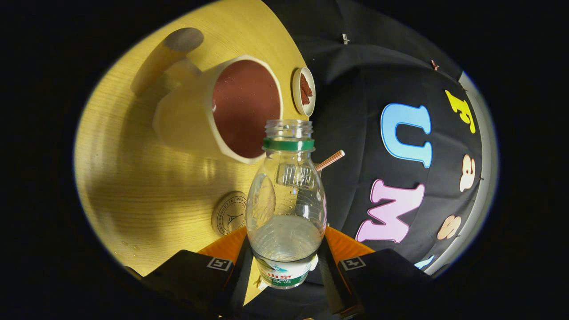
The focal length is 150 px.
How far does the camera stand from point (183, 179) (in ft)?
0.501

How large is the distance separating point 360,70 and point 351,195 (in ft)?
2.387

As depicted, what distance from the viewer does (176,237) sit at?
5.15 inches

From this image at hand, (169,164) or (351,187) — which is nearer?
(169,164)

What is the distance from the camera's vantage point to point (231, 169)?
0.236 metres

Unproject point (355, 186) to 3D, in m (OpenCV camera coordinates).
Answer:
(0.276, 0.094, 0.546)

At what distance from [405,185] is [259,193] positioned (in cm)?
63.6

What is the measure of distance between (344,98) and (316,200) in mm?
659

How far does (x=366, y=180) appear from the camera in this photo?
1.737 feet

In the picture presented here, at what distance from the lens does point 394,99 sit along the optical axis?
0.468 metres

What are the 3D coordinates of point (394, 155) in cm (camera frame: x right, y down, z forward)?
(43.7, -4.8, 48.4)

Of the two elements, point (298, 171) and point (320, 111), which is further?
point (320, 111)

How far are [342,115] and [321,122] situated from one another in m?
0.101

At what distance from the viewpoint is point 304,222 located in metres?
0.088

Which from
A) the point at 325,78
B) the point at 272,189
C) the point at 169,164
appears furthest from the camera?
the point at 325,78

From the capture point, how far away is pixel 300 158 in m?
0.089

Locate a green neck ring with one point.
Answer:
(289, 145)

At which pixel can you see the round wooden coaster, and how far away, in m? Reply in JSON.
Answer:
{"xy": [228, 212], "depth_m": 0.222}

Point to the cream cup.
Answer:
(208,111)

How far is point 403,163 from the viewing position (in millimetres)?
466
